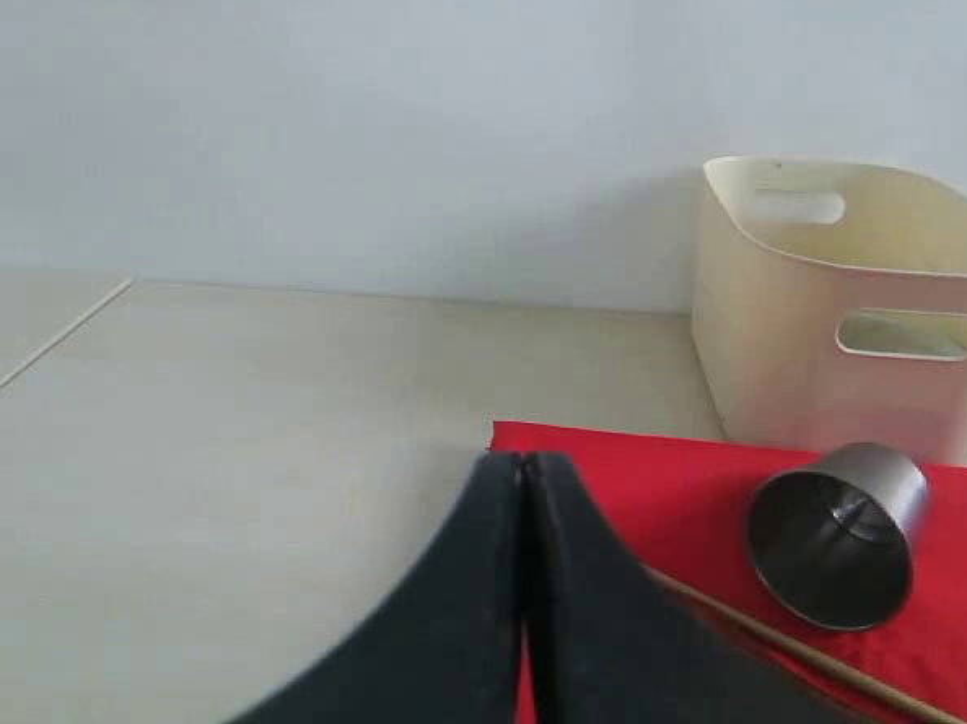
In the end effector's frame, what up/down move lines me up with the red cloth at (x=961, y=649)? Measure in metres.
0.194 m down
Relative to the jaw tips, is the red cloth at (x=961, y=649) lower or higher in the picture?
lower
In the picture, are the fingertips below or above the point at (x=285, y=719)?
above
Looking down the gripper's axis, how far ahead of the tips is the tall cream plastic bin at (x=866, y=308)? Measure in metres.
0.296 m
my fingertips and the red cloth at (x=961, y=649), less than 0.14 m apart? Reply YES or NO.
NO
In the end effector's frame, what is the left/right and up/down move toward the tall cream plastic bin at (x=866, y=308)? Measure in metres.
0.183 m right; 0.083 m down
